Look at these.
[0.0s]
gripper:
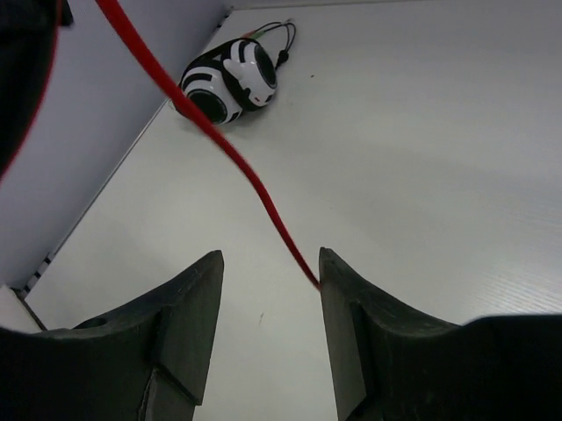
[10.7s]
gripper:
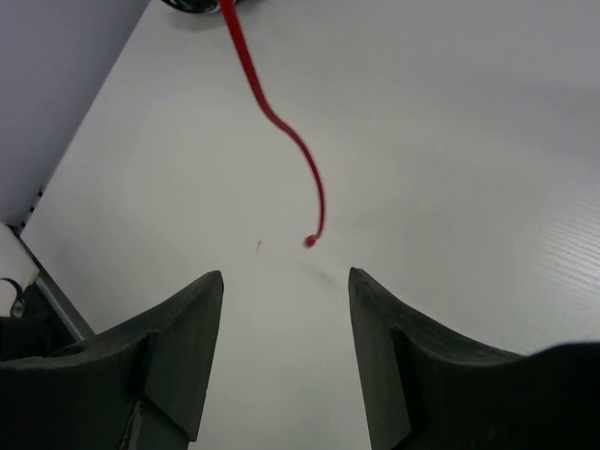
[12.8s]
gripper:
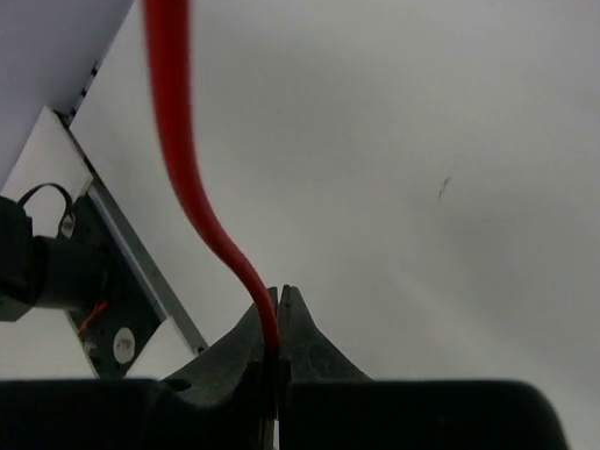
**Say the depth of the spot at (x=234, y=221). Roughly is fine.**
Somewhere near 339 millimeters.

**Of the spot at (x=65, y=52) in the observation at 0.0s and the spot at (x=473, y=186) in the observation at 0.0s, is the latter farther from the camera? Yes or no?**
No.

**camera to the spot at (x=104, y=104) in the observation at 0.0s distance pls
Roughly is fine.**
Somewhere near 664 millimeters.

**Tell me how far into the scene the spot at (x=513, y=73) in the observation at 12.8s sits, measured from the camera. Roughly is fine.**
The depth is 237 millimeters.

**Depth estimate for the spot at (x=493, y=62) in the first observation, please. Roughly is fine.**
Approximately 407 millimeters.

